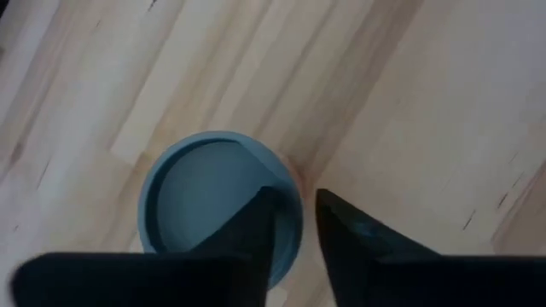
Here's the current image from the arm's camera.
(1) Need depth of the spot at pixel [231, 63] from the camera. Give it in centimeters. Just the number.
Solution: 19.0
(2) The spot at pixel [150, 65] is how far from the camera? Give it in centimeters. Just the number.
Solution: 19.7
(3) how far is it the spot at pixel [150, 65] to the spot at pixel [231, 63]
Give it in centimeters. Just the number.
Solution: 6.0
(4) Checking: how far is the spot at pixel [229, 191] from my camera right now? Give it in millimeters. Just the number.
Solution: 107
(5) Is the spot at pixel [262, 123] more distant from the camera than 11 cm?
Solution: Yes.
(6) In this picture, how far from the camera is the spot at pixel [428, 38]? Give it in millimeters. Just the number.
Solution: 174
